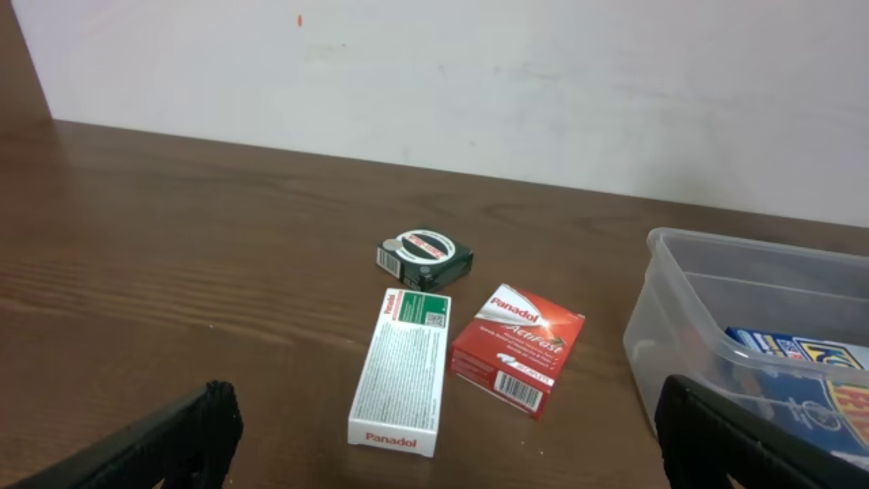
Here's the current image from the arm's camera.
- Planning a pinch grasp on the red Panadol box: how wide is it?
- 68 millimeters.
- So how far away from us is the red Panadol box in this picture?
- 301 millimeters.
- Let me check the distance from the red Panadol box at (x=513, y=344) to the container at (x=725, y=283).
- 175 millimeters.
